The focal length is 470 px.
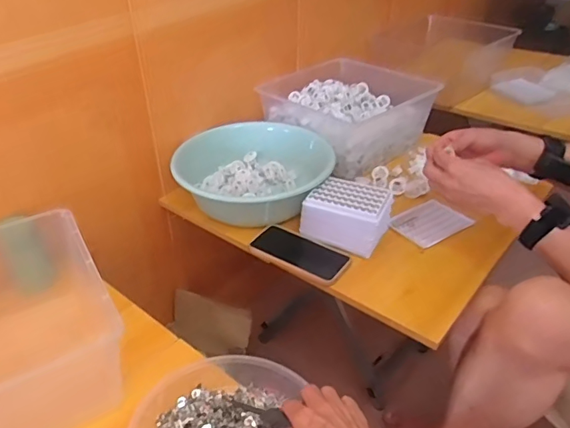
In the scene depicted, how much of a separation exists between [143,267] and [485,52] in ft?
3.27

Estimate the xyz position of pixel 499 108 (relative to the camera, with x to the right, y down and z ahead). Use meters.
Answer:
(0.540, -0.266, 1.268)

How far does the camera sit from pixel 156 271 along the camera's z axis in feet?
3.41

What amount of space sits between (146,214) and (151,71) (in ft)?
0.92

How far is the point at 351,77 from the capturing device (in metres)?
1.15

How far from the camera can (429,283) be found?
0.76 meters

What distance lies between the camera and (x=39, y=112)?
70.7 cm

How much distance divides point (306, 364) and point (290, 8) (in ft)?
2.82

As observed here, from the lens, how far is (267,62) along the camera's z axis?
106.7 centimetres

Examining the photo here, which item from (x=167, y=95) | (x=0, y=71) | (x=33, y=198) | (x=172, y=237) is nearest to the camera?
(x=0, y=71)

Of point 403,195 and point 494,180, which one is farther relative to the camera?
point 403,195

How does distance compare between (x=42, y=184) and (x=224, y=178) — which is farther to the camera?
(x=224, y=178)

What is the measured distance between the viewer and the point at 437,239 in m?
0.81

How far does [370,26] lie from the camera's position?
132.9cm

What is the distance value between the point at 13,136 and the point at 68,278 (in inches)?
8.99

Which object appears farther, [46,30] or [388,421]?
[388,421]

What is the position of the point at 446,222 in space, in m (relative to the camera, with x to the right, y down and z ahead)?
(0.280, 0.017, 0.851)

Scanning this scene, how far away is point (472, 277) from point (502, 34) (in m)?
0.81

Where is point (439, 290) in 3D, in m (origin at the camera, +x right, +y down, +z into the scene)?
(0.241, 0.121, 0.756)

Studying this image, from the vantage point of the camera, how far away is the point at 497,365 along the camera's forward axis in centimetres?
64.7

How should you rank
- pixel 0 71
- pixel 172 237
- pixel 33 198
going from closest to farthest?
pixel 0 71
pixel 33 198
pixel 172 237

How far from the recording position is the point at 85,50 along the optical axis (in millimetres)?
731

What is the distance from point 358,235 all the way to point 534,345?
280 mm
